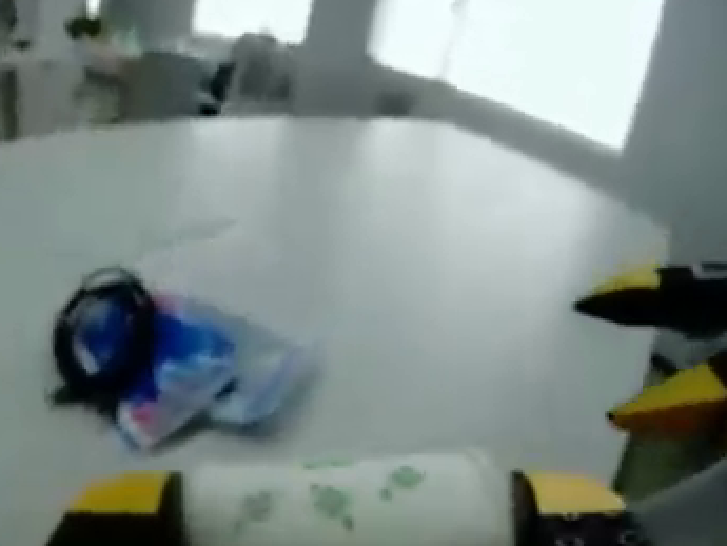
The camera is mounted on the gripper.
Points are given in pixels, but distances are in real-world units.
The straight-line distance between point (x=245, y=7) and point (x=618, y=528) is 421.9 centimeters.
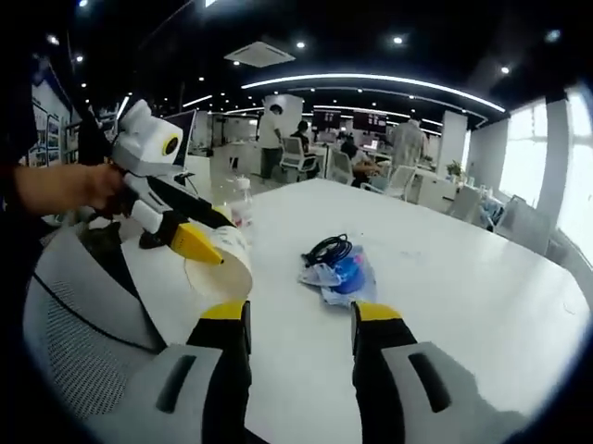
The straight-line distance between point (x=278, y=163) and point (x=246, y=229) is 334.4 centimeters.
